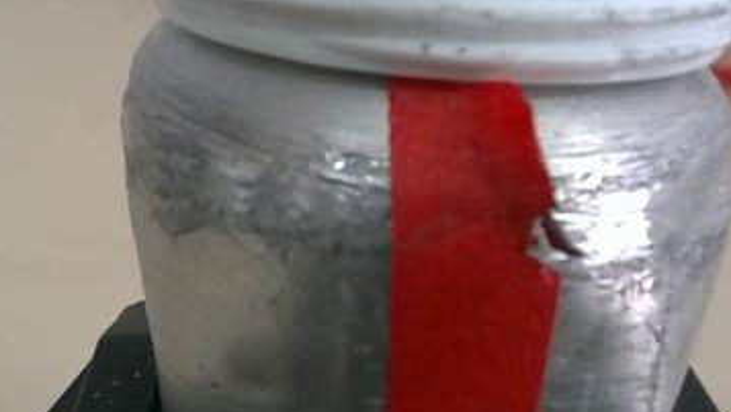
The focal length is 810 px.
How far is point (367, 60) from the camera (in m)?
0.053
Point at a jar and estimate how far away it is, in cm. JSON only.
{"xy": [445, 386], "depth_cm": 5.5}
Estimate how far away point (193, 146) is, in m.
0.057
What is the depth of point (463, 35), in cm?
5.2
